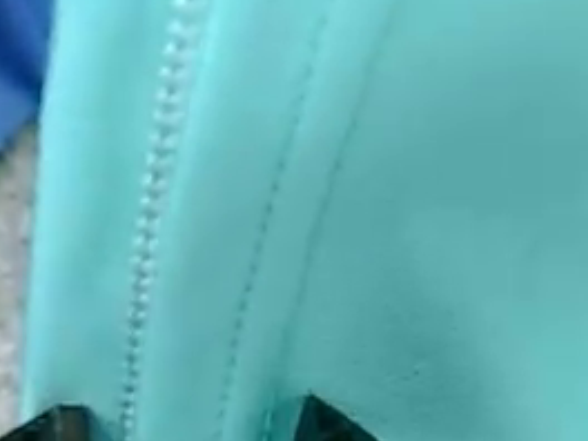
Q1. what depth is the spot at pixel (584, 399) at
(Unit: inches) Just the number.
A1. 5.2

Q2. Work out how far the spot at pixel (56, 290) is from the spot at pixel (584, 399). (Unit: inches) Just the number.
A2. 2.6

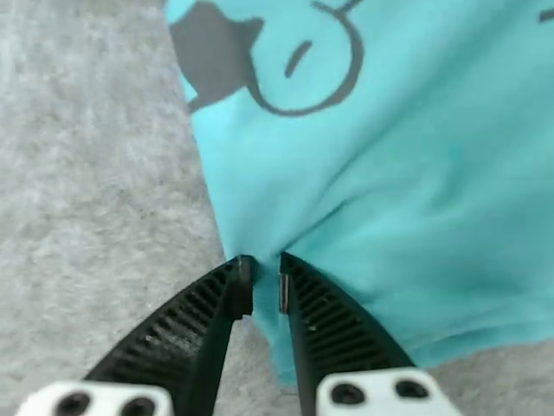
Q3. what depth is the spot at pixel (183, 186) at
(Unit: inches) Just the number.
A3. 4.6

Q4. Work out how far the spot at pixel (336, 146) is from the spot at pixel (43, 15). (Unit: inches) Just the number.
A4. 3.3

